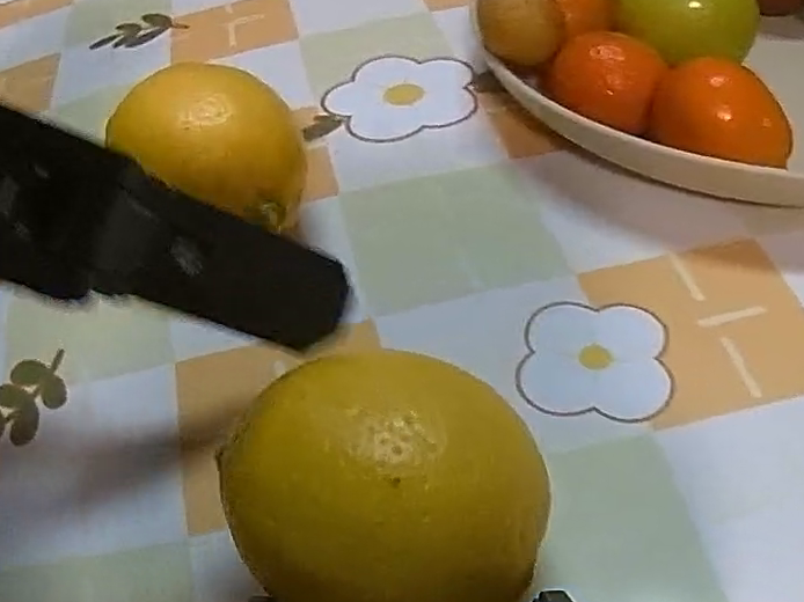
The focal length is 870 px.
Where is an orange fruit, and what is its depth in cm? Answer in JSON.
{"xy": [605, 79], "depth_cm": 23.8}
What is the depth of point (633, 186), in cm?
25.0
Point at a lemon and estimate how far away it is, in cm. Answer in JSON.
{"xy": [386, 497], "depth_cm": 11.9}
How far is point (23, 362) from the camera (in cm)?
24.1
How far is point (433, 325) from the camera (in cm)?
22.6
